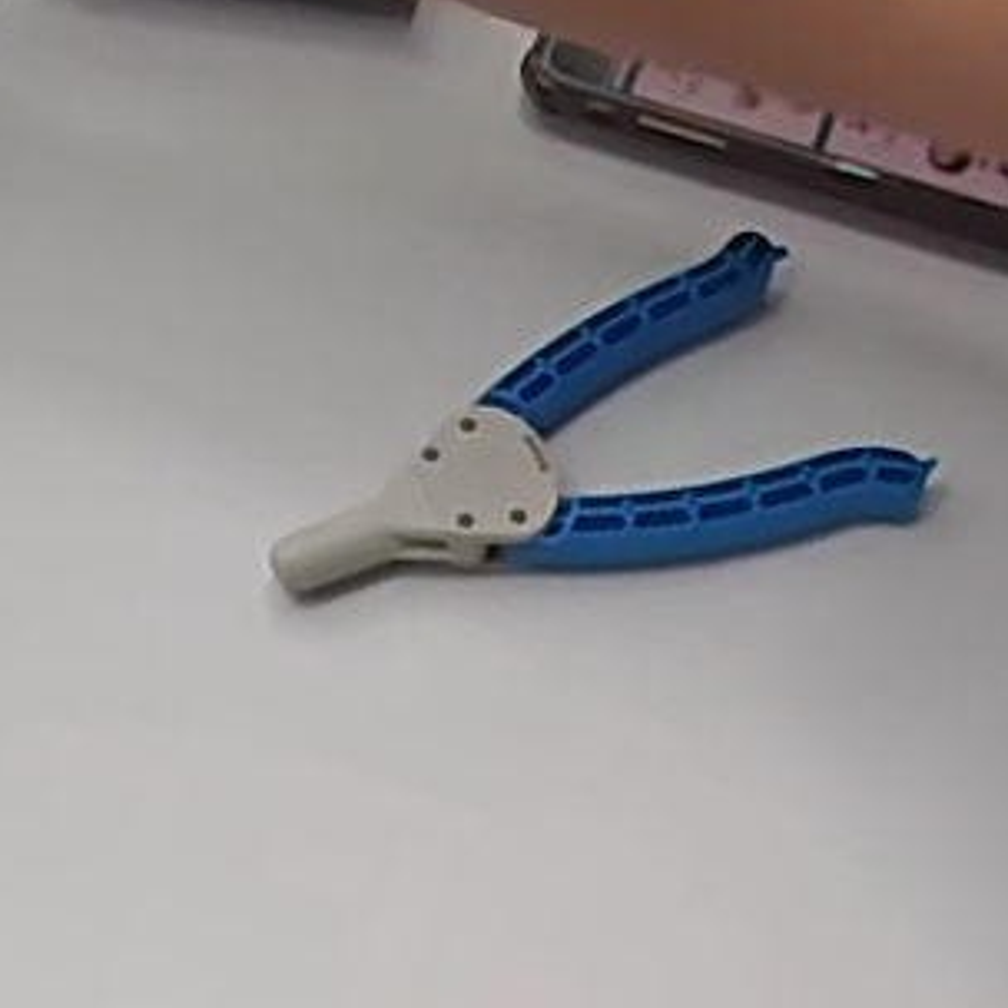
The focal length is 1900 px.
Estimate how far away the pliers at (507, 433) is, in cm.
39.4
